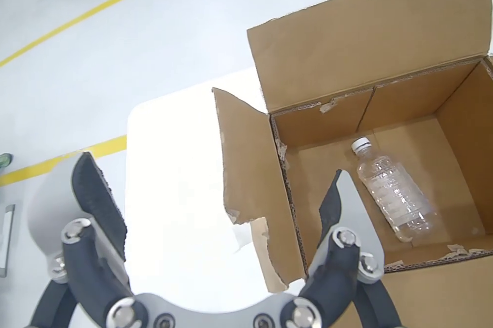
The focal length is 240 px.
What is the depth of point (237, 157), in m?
0.263
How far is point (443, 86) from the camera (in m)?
0.336
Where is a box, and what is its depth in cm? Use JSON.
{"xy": [390, 63], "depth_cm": 30.7}
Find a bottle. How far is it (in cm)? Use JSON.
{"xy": [408, 211], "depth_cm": 36.5}
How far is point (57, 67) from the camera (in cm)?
196.7
